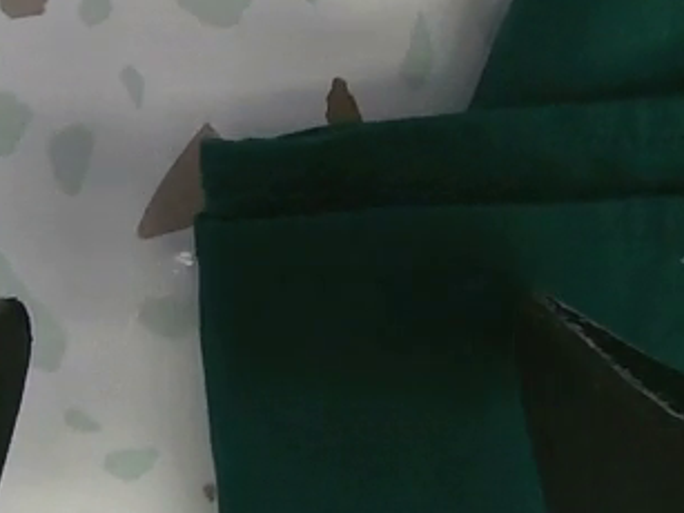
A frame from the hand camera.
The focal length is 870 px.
Operator: Which one is more in the foreground, the point at (85, 375) or the point at (25, 61)?
Robot: The point at (25, 61).
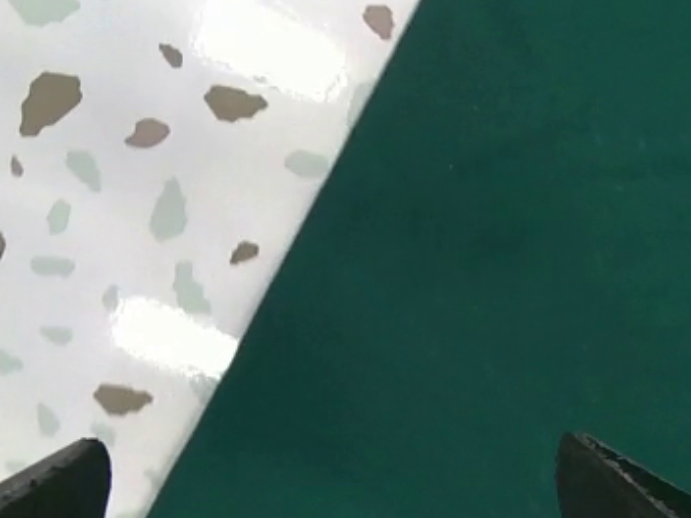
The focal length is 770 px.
Operator: Which one is more in the foreground, the point at (621, 475) or the point at (264, 256)?
Robot: The point at (621, 475).
